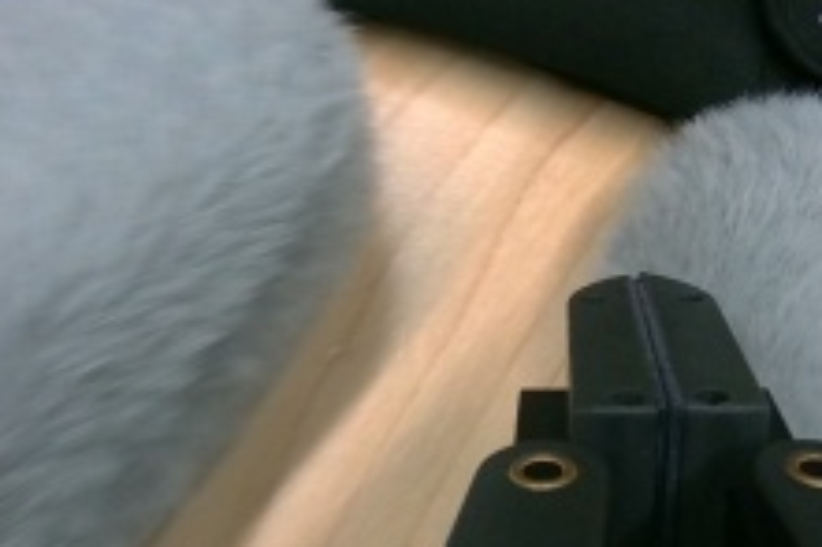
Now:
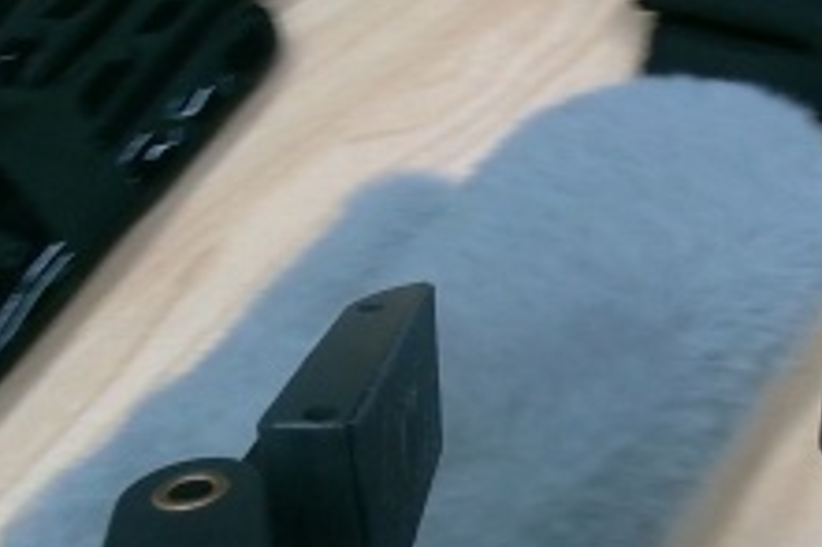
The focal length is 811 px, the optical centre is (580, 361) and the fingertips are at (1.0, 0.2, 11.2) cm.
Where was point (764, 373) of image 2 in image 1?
[211, 381]
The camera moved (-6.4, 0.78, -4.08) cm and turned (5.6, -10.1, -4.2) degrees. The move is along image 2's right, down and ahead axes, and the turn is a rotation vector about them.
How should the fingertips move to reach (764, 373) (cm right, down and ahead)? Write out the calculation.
In image 1: (211, 381)
Lens distortion: small
With the camera's turn undone = (211, 381) rotated by (-5.6, 10.1, 4.2) degrees = (368, 437)
Disparity in x = 368 − 764 = -396 px
Pixels from centre = 368 − 580 = -212 px
Depth = (focal length × move right − pixels from centre × move ahead) / disparity = (811 × (-6.4) − (-212) × (-4.08)) / (-396) = (-5190.4 − 864.96) / (-396) = -6055.36 / (-396) = 15.3 cm
Right of the camera = (x − centre x) × depth / focal length = (764 − 580) × 15.3 / 811 = 3.5 cm
Down from the camera = (y − centre y) × depth / focal length = (373 − 361) × 15.3 / 811 = 0.2 cm
From the fingertips = (right, down, depth) − fingertips = (3.5, 0.2, 15.3) − (1.0, 0.2, 11.2) = (2.5, 0.0, 4.1) cm
If I closed now, would that point be between the fingertips? no
